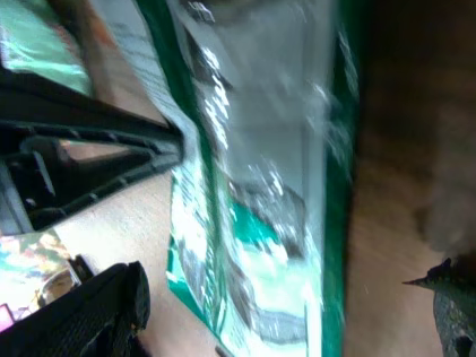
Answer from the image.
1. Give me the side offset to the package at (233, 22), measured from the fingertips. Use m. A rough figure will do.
0.01 m to the left
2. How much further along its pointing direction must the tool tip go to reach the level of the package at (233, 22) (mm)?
~16 mm
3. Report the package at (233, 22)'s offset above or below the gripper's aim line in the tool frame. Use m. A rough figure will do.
0.06 m up
